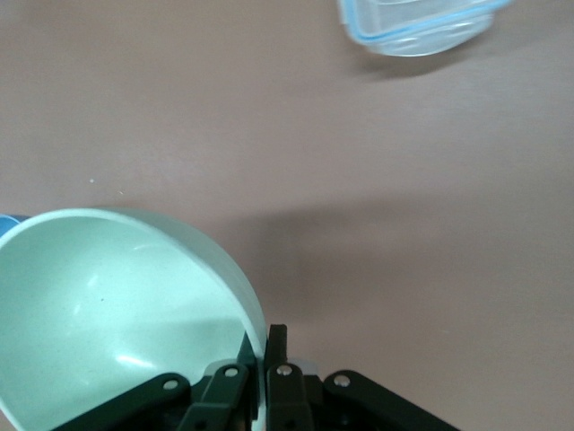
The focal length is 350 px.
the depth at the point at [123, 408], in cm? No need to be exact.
It's roughly 10 cm from the lens.

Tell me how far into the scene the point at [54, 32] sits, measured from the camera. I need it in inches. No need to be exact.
Maybe 19 in.

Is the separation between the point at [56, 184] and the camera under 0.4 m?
No

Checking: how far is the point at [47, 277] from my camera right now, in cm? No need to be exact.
The camera is 16 cm from the point at [47, 277].

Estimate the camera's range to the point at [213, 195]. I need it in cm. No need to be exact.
Looks like 44 cm.

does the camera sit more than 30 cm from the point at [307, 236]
Yes

